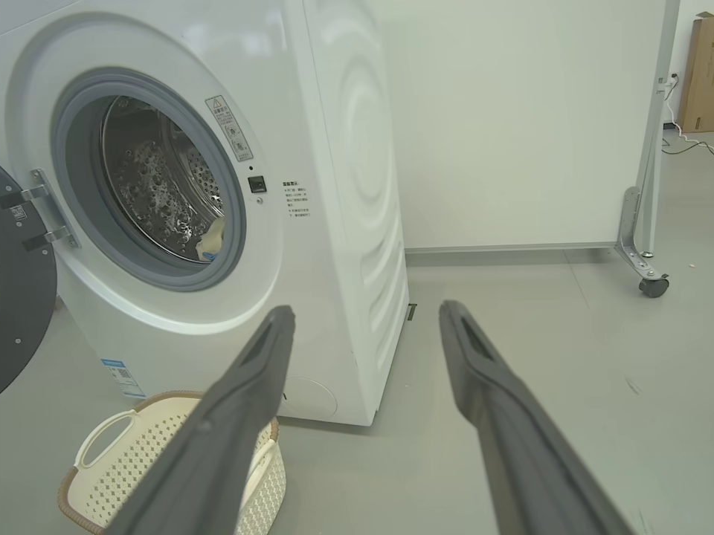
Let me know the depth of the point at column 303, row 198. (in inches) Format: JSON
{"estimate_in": 18.1}
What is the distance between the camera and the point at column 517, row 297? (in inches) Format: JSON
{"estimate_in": 38.7}
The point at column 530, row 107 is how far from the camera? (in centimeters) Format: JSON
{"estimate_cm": 91.6}
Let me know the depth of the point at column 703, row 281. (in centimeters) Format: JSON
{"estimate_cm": 90.4}
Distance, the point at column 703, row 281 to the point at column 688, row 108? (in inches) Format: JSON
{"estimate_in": 80.1}
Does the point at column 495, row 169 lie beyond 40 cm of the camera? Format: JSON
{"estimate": true}
